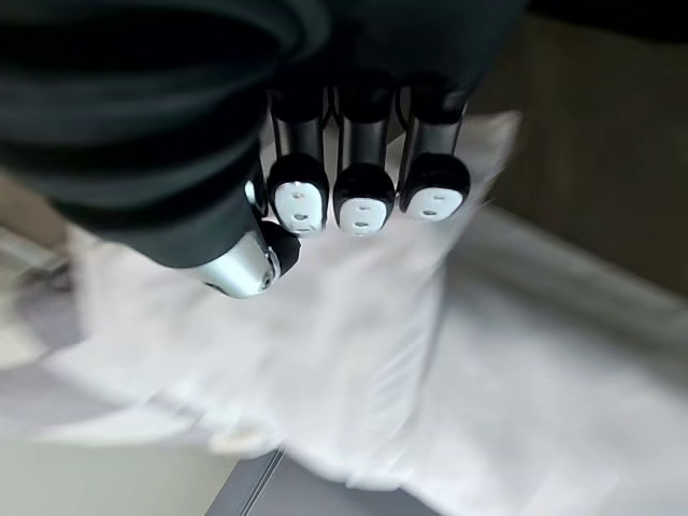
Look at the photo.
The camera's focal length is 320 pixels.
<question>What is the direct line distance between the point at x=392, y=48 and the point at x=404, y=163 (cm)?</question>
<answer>3.8</answer>
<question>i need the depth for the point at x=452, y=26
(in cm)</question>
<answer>5.8</answer>
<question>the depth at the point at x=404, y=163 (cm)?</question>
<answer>9.6</answer>
